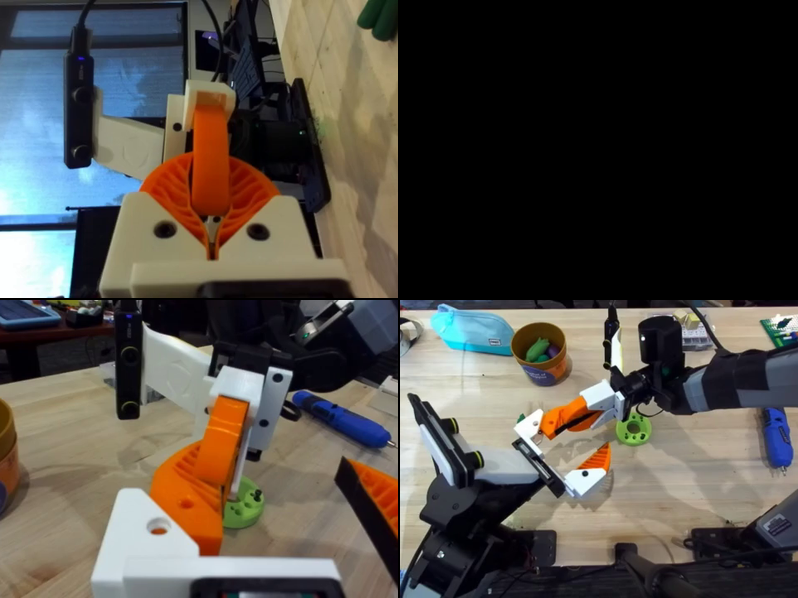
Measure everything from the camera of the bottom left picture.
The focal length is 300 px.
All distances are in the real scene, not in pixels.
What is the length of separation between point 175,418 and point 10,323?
69.7cm

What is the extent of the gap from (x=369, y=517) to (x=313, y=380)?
0.575 ft

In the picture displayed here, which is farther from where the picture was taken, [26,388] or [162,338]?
[26,388]

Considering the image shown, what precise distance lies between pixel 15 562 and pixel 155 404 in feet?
1.15

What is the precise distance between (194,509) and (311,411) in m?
0.57

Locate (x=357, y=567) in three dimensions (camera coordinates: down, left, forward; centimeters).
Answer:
(13.4, -18.0, 34.2)

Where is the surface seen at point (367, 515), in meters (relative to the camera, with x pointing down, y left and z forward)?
(0.026, -0.065, 0.117)

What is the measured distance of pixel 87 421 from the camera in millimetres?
485

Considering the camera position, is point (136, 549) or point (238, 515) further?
point (238, 515)

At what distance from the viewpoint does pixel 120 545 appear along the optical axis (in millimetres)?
76

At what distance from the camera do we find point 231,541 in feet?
1.12

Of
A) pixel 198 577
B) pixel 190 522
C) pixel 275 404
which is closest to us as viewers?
pixel 198 577

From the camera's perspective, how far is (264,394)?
21.7cm

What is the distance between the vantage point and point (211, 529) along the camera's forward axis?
0.293ft

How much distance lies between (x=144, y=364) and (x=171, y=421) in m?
0.24

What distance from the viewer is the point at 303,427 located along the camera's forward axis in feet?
1.91

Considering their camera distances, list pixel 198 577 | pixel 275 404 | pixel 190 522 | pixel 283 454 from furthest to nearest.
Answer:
pixel 283 454, pixel 275 404, pixel 190 522, pixel 198 577

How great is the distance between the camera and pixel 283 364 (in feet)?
0.72

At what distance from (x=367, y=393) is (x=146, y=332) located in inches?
27.71

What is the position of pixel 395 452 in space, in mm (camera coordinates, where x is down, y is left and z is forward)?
(7, -363, 558)

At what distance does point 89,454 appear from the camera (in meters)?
0.42

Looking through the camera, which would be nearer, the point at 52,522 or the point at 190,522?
the point at 190,522

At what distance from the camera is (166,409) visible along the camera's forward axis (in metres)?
0.55
